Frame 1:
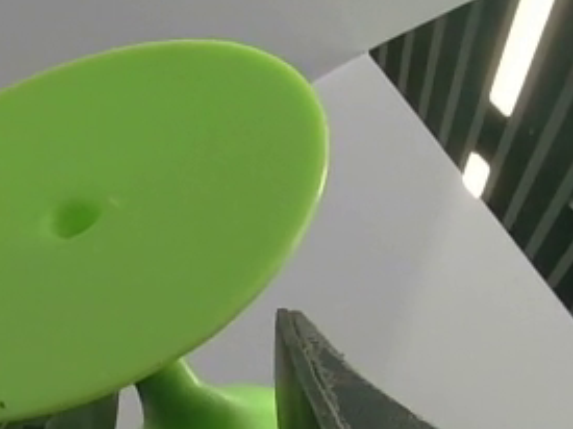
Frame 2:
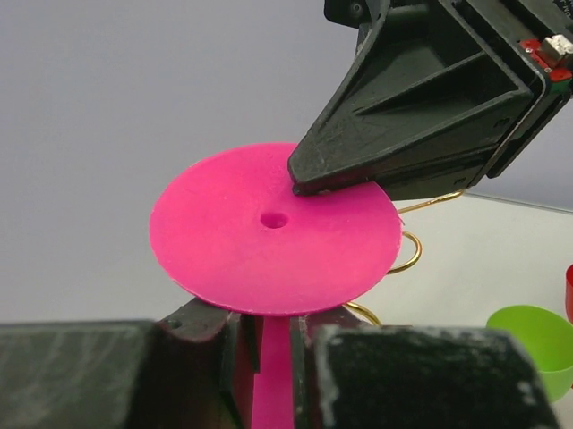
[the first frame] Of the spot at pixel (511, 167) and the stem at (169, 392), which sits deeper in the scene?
Probably the spot at pixel (511, 167).
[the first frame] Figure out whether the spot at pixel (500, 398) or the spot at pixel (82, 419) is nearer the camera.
I'd say the spot at pixel (82, 419).
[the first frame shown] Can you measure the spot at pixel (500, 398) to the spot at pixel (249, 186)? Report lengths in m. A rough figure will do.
Roughly 0.88 m.
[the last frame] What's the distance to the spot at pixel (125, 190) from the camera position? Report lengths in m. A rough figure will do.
The spot at pixel (125, 190) sits about 0.58 m away.
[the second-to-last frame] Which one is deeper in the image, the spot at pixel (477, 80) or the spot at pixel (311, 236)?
Farther: the spot at pixel (477, 80)
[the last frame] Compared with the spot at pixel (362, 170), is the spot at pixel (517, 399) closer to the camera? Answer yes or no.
Yes
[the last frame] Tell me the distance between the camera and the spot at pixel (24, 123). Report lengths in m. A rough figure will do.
0.47 m or so.
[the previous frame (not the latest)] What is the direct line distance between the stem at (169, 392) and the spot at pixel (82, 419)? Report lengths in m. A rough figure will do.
That's roughly 0.02 m.
